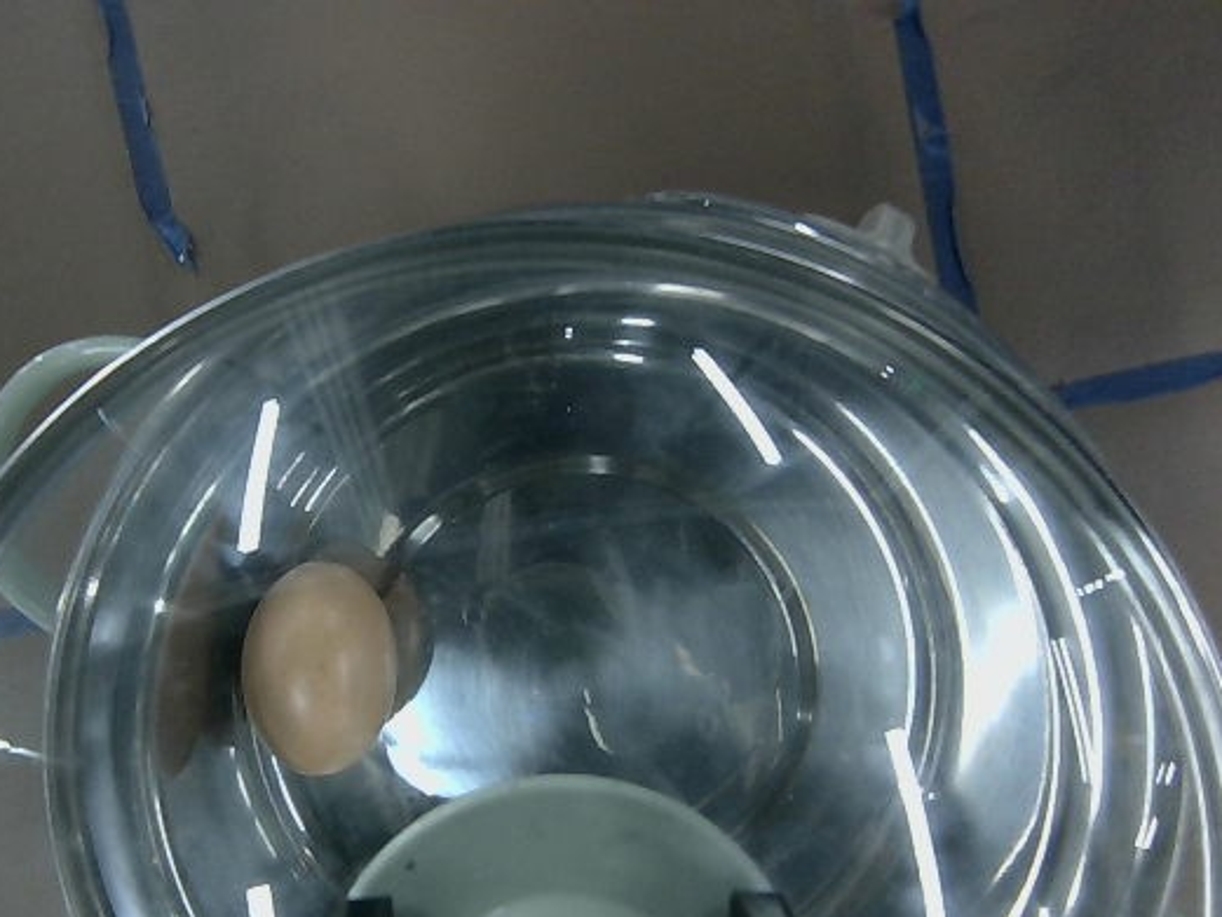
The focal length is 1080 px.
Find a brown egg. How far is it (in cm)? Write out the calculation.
Location: (320, 639)
Edge pixels: (318, 561), (318, 772)
Size in the image = 772 - 561 = 211 px
Actual size ≈ 5.7 cm
Distance from the camera = focal length * actual size / size in the image = 1080 * 5.7 / 211 = 29.2 cm
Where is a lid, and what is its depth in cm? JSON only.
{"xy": [742, 533], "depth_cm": 29.1}
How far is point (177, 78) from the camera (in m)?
0.344
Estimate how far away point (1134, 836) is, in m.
0.208
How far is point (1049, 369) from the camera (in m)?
0.337
